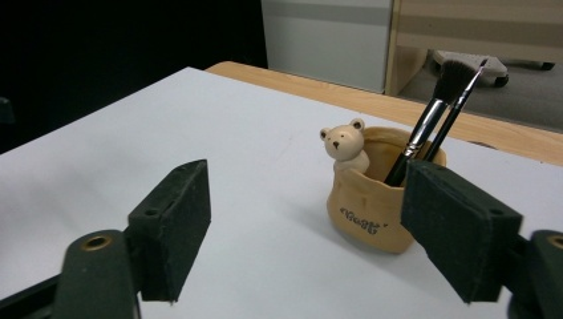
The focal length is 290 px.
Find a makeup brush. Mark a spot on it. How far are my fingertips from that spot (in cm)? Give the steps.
Where the fingertips would meet: pixel (303, 176), depth ~ 11.2 cm
Makeup brush: pixel (456, 72), depth ~ 19.6 cm
Forward = object depth - fingertip depth = 19.6 - 11.2 = 8.4 cm
Right of the fingertips ~ 11.1 cm
Down from the fingertips ~ -6.6 cm
Distance = sqrt(forward**2 + right**2 + down**2) = sqrt(8.4**2 + 11.1**2 + (-6.6)**2) = 15.4 cm
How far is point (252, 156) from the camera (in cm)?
35.6
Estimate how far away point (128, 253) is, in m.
0.06
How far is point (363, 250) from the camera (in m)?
0.24
